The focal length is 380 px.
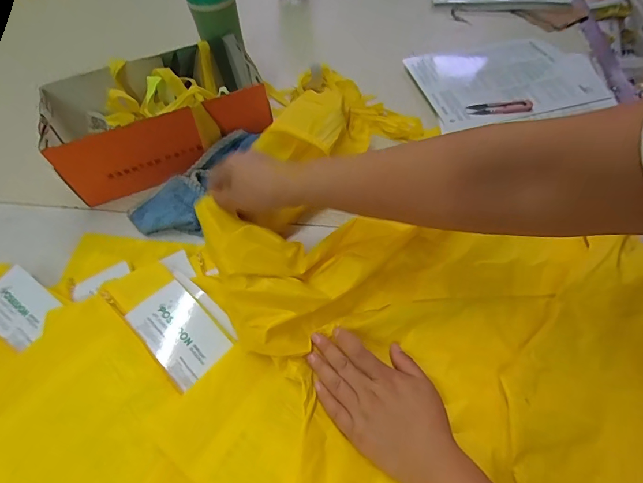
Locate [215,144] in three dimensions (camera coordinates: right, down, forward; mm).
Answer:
(-154, -140, 545)

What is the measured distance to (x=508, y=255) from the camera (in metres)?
0.443

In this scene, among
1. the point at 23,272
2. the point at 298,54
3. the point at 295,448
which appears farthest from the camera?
the point at 298,54

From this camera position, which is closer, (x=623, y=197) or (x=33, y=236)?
(x=623, y=197)

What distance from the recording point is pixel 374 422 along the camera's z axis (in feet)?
1.138

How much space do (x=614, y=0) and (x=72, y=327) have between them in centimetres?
275.7

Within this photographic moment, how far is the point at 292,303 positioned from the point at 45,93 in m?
0.486

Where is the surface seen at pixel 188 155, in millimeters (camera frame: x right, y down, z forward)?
(-198, -129, 559)

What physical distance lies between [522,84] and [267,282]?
58.7 centimetres

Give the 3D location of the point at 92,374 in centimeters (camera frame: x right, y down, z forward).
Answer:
(-23.3, 13.5, 38.2)

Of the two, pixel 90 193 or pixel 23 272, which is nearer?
pixel 23 272

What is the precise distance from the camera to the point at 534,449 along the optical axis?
0.347 meters

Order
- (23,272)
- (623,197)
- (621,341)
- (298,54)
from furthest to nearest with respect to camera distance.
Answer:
(298,54) > (23,272) > (621,341) > (623,197)

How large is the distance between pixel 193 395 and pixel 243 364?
0.054 meters

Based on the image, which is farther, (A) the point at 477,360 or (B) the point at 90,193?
(B) the point at 90,193

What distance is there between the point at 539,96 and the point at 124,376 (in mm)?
755

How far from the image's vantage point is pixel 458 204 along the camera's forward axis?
0.308m

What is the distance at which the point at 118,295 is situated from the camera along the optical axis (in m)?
0.430

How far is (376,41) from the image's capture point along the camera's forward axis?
908 mm

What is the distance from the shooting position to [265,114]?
0.552 metres

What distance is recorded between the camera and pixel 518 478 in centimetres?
33.5

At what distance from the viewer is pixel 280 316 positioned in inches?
15.54

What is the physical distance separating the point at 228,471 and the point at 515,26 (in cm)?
99.6
